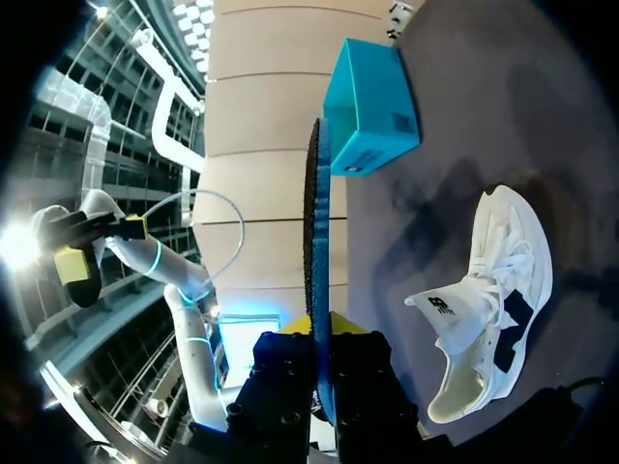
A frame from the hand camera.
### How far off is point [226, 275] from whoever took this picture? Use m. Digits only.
1.80

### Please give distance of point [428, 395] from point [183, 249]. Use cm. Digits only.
774

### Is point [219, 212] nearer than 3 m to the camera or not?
Yes

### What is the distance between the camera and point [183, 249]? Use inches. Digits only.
237

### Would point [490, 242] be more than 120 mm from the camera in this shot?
Yes

